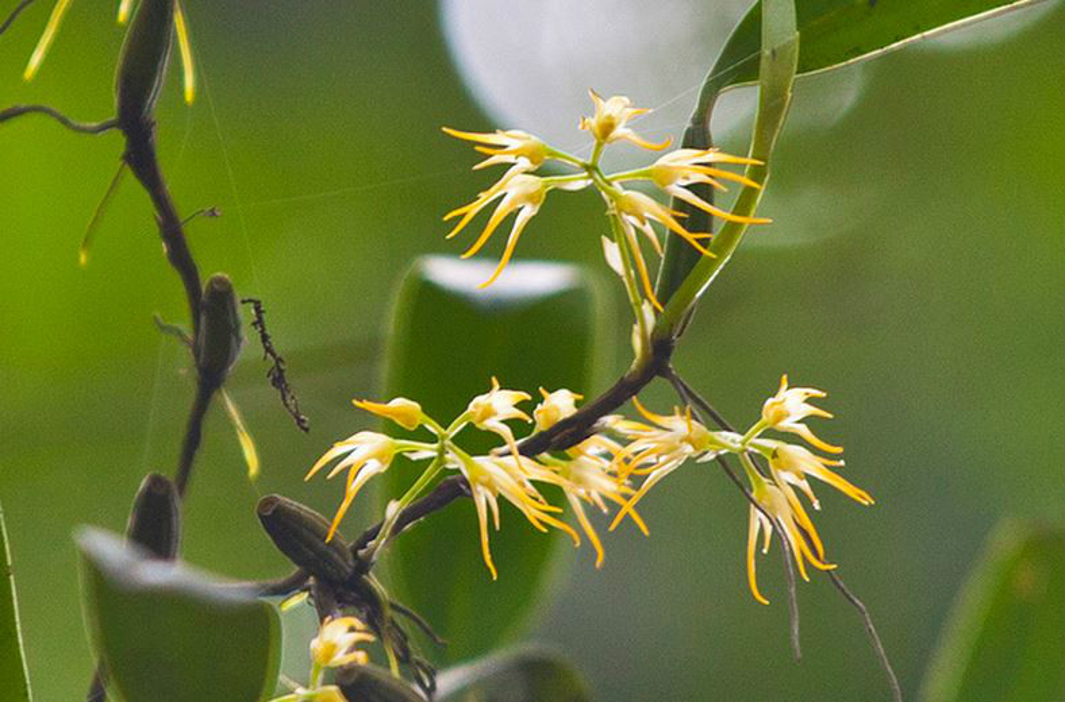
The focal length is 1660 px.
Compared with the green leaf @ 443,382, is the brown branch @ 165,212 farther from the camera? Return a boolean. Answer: False
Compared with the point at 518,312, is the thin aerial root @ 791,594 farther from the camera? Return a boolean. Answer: False
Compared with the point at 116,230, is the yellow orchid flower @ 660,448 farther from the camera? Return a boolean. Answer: False
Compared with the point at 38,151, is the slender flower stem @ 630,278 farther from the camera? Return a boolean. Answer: False
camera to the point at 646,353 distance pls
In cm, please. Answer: 16.5
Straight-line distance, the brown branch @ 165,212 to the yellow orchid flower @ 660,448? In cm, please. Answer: 5.8
